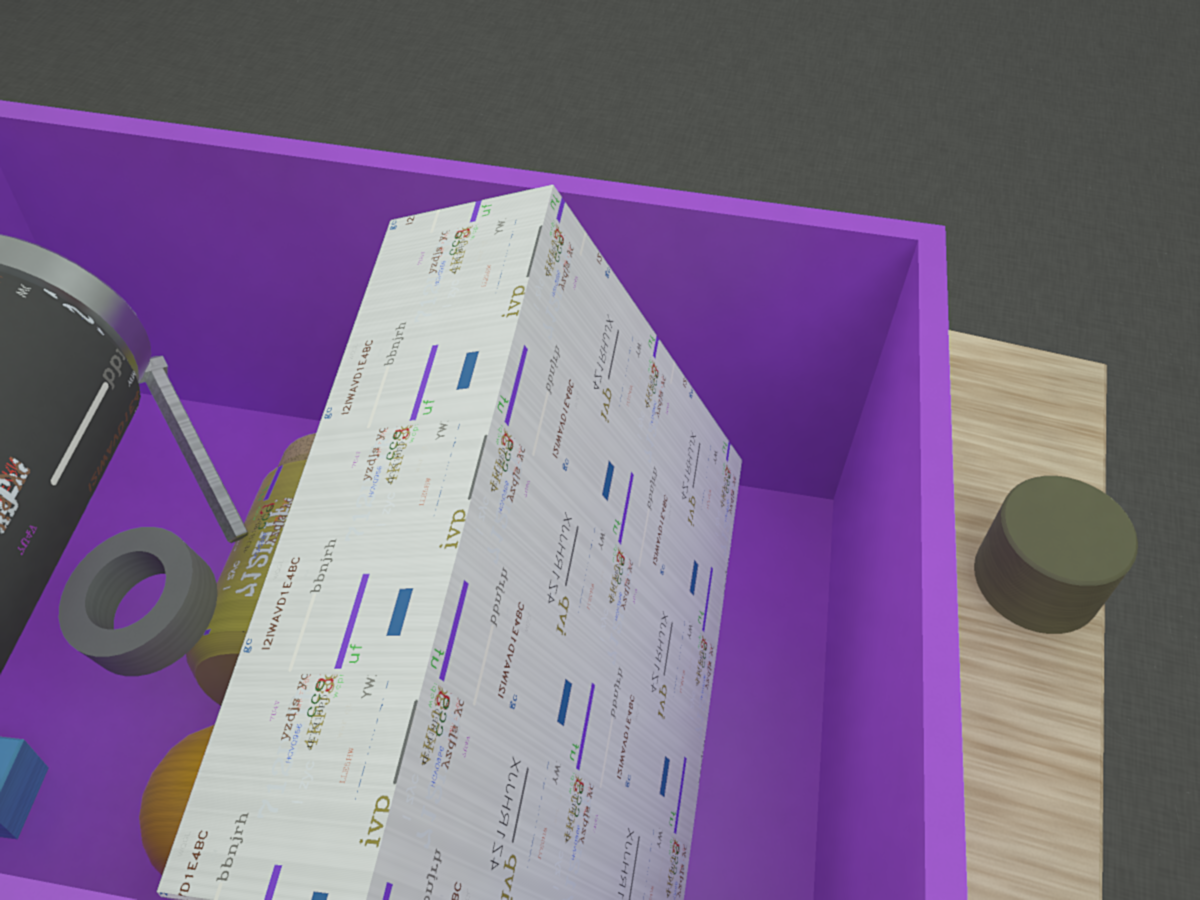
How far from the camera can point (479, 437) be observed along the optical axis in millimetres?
298

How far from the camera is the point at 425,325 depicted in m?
0.332

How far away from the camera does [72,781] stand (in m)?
0.456

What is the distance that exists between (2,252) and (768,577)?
34.0 cm

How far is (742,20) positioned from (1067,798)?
172.5 cm

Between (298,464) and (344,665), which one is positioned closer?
(344,665)

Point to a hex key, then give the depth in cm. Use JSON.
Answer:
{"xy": [193, 450], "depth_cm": 44.5}

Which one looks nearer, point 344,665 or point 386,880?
point 386,880

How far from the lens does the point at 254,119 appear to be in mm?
1728

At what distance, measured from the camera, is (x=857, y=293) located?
451 mm

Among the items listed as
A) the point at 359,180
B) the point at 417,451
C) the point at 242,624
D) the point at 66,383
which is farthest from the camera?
the point at 359,180

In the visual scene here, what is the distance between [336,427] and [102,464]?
4.15 inches

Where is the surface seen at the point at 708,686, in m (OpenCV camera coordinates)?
(0.040, 0.087, 0.414)

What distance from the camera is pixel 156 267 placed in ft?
1.671

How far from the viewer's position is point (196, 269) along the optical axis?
1.659ft

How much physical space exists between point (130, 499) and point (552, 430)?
11.98 inches

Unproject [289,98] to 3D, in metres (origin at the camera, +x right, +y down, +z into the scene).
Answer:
(-0.487, -0.551, 1.765)

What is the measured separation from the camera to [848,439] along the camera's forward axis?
1.705 ft
